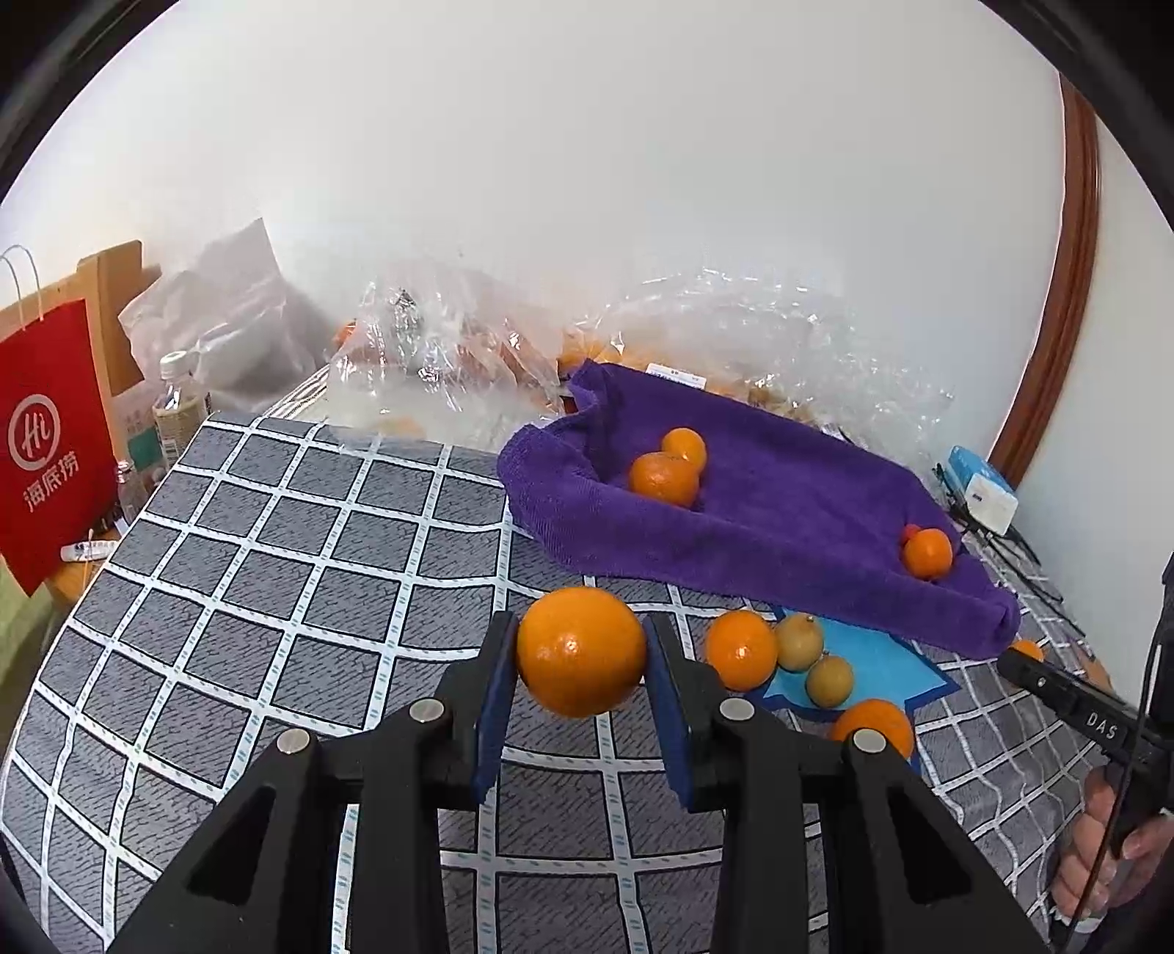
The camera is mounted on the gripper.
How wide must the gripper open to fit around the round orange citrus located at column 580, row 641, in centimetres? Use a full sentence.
The breadth of the round orange citrus located at column 580, row 641 is about 3cm.
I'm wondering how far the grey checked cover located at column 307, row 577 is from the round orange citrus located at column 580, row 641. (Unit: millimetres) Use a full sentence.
The distance of the round orange citrus located at column 580, row 641 from the grey checked cover located at column 307, row 577 is about 138mm.
